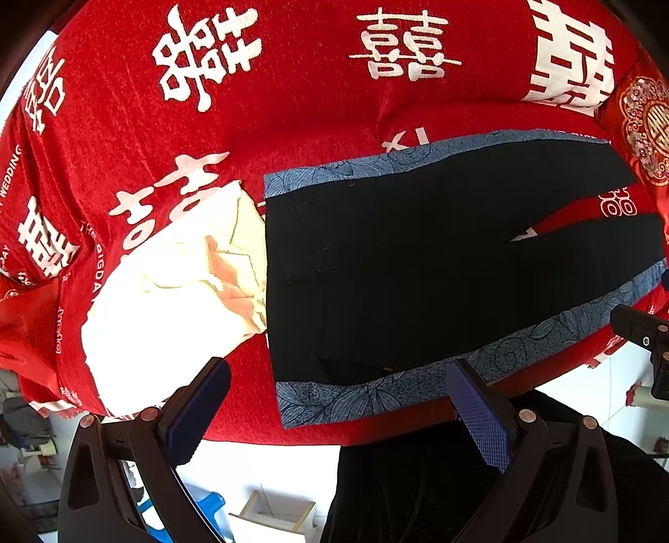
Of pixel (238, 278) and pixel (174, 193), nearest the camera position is pixel (238, 278).
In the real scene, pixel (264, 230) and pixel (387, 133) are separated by 0.294 m, point to point.
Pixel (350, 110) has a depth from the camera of 0.403 m.
